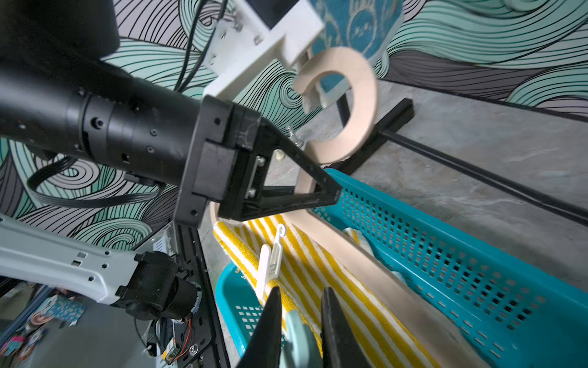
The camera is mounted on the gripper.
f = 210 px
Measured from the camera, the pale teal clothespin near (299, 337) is 0.070 metres away.
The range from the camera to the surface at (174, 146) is 0.115 metres.
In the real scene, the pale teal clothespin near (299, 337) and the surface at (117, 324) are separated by 0.626 metres, point to point.
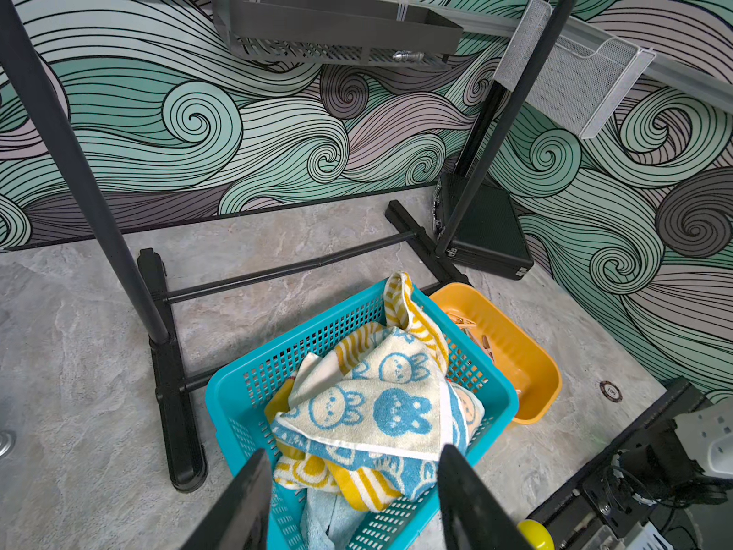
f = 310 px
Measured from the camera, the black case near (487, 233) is 0.751 metres away.
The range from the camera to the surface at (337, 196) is 0.869 metres.
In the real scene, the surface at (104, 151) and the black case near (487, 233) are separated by 0.797 metres, point to point.
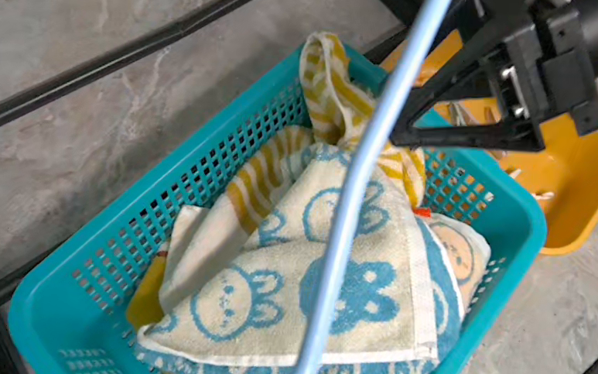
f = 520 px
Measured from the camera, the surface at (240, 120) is 0.451 metres away.
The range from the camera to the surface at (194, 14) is 0.580 metres.
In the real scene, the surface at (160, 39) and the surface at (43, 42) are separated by 0.133 metres, point to point.
